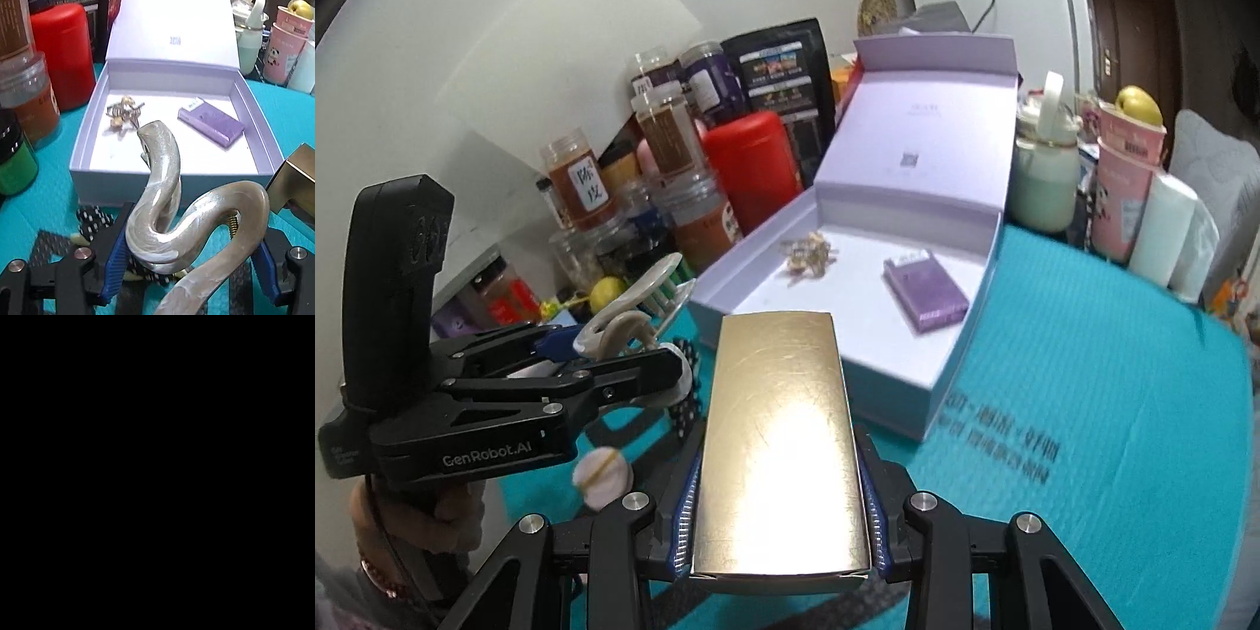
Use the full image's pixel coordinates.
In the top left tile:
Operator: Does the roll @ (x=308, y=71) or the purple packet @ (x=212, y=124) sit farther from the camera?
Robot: roll
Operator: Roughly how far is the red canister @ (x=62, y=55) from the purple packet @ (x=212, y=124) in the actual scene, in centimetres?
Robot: 23.2
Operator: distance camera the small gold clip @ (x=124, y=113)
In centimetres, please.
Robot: 30.3
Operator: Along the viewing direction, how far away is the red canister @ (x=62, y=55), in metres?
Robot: 0.272
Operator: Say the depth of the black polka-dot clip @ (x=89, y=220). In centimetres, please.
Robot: 17.9
